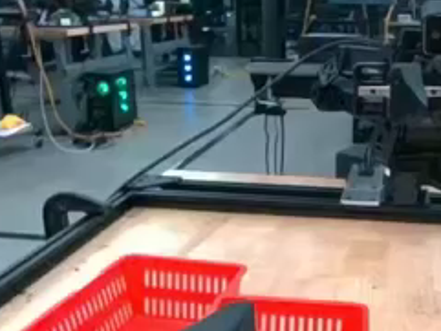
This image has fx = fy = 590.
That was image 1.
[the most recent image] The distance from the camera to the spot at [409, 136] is 72.0 centimeters.
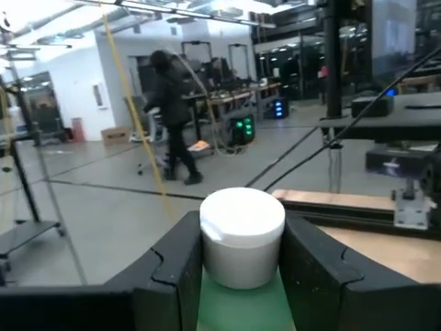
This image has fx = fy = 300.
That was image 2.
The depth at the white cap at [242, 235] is 8.2 centimeters.
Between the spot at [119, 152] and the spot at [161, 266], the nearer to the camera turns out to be the spot at [161, 266].
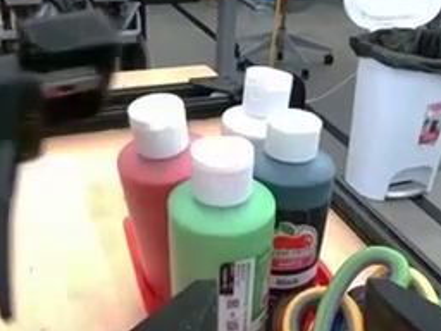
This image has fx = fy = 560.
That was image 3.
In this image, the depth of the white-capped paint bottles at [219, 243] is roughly 23.9 centimeters.
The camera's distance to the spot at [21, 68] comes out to 20.7 centimeters.
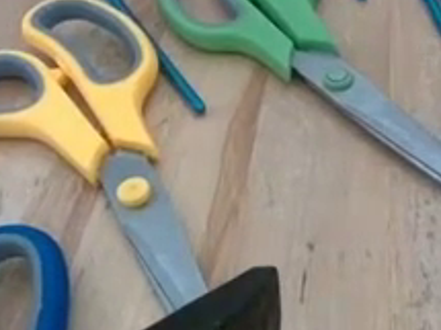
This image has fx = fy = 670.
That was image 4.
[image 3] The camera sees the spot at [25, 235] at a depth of 45.6 centimeters.
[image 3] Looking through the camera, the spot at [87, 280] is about 41.0 centimeters away.
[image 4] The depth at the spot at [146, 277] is 20.1 centimeters.
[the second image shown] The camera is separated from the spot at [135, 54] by 600.7 centimeters.
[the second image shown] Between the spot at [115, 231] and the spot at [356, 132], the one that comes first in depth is the spot at [356, 132].
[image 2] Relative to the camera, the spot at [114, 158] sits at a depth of 524.5 centimeters.
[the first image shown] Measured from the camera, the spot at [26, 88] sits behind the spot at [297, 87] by 395.2 centimeters.
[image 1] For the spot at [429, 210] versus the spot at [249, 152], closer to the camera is the spot at [429, 210].
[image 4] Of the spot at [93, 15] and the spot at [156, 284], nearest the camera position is the spot at [156, 284].
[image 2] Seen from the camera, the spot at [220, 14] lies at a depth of 560.9 centimeters.
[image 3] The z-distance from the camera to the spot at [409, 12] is 207.6 centimeters.
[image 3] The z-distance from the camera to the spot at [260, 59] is 313.6 centimeters.
